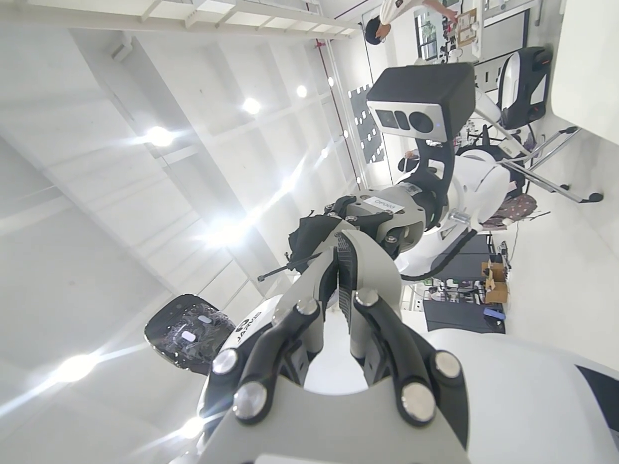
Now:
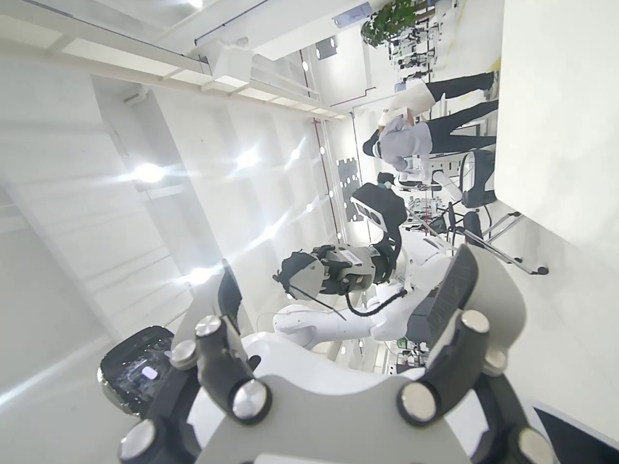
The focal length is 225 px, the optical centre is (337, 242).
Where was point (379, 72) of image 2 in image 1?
out of view
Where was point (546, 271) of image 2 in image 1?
[600, 197]
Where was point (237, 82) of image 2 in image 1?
[222, 7]
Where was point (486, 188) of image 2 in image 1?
[532, 100]
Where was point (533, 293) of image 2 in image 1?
[580, 223]
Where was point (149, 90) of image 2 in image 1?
[133, 38]
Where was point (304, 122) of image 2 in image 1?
[306, 48]
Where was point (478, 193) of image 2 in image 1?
[521, 108]
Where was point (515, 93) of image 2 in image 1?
out of view
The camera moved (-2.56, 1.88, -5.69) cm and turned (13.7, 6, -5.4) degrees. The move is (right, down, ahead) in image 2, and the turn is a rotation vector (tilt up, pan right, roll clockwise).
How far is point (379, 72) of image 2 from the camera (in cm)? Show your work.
Match in image 1: out of view, so can't triangulate
Depth ≈ 553.0 cm
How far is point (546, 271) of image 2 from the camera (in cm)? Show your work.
Match in image 1: (600, 197)
Lens distortion: small
With the camera's turn undone = (600, 197) rotated by (-13.7, -6, 5.4) degrees = (549, 274)
Parallax in x = 549 - 546 = 3 px, too small to triangulate
Depth ≈ 162.4 cm
